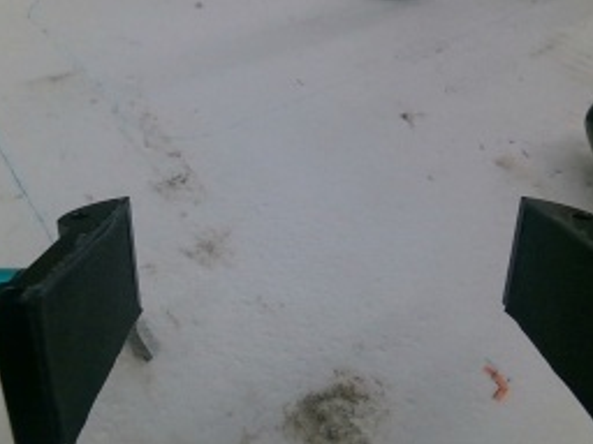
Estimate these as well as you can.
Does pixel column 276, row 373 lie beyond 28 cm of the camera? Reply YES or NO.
NO
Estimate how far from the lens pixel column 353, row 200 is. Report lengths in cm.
20.9 cm
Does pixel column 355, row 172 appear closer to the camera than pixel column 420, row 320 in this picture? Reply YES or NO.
NO
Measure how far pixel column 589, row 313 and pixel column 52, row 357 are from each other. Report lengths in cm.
8.5 cm
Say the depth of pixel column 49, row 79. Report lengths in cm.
24.6 cm
